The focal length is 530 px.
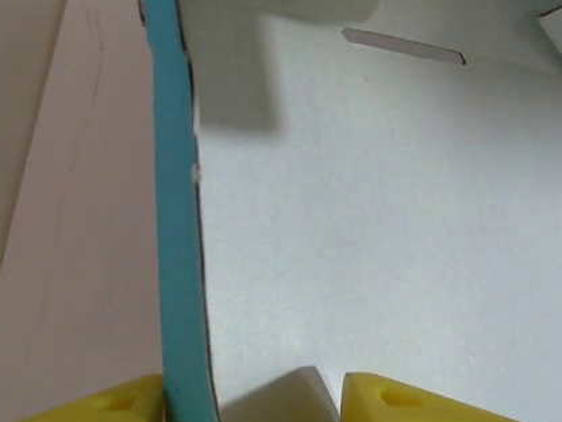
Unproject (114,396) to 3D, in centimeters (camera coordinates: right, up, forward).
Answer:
(-2.6, -2.9, 8.1)

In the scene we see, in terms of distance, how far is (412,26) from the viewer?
0.425ft

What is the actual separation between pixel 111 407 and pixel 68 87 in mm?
317

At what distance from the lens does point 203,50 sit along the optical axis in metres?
0.114

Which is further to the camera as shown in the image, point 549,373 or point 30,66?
point 30,66

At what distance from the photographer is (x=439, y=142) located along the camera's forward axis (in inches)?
5.02

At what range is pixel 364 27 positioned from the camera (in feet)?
0.412

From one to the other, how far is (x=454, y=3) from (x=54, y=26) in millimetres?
357

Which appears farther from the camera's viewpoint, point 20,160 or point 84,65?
point 20,160

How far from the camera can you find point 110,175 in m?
0.309

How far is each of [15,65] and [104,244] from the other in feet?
0.615

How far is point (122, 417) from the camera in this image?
0.074m

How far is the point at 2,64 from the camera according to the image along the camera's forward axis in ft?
1.268

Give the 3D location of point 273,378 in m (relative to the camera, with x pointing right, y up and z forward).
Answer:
(-0.002, -0.033, 0.105)

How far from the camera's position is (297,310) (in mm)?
110

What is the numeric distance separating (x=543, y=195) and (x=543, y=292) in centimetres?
2.5

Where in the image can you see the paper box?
[397, 218]

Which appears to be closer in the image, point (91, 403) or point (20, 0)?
point (91, 403)
